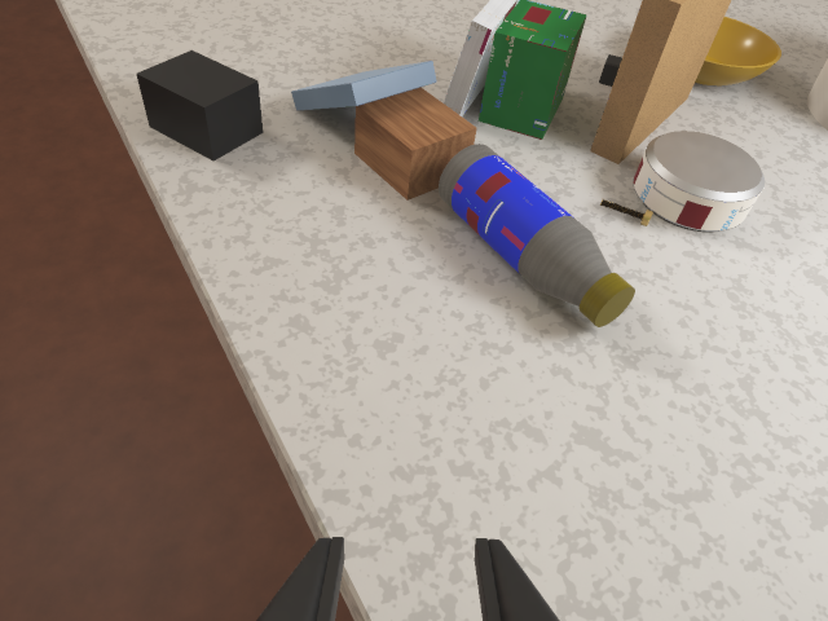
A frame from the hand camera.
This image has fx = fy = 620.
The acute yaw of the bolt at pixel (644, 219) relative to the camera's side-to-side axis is 27 deg.
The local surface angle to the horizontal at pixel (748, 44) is 56 deg.
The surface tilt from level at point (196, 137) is 90 deg.
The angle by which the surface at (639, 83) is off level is 90 deg.
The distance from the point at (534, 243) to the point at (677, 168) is 0.149 metres.
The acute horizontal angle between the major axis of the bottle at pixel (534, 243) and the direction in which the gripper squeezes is 56 deg.
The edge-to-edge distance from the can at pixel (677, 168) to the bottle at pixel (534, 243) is 0.093 metres.
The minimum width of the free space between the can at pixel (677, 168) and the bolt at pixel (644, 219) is 0.006 metres.
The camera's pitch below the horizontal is 47 deg.
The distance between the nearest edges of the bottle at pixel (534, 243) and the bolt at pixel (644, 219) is 0.063 metres.
